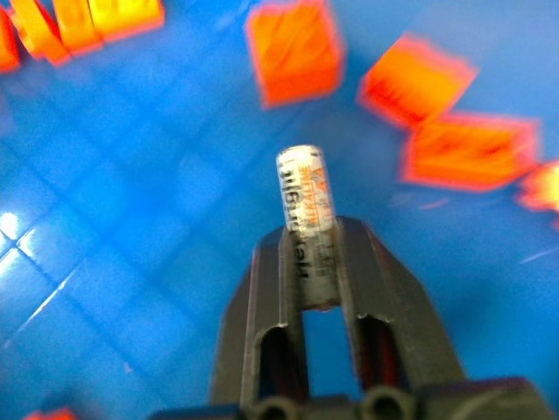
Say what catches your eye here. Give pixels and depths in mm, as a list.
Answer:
- silver battery (305, 219): 97 mm
- blue bin (131, 264): 148 mm

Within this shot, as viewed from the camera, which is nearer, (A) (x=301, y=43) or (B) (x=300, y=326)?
(B) (x=300, y=326)

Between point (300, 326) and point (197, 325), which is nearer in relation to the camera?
point (300, 326)

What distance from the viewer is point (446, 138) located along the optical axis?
13.5cm

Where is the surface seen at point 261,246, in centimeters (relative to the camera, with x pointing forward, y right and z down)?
(9.1, -0.5, 1.0)

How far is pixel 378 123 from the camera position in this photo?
0.155 m

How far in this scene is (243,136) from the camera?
0.529 ft

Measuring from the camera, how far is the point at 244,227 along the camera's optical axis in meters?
0.150

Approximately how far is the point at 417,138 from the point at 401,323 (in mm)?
95

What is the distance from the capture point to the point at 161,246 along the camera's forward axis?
0.490 ft

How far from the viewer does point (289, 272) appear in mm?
80

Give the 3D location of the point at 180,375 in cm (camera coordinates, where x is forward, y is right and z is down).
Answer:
(13.5, -3.9, 6.5)

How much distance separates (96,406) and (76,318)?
35 mm

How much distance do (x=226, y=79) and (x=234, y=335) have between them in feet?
0.452

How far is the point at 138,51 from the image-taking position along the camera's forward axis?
177 millimetres

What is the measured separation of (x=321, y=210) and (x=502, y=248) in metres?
0.087

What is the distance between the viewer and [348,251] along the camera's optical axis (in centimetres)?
8.0

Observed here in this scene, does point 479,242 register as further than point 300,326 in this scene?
Yes
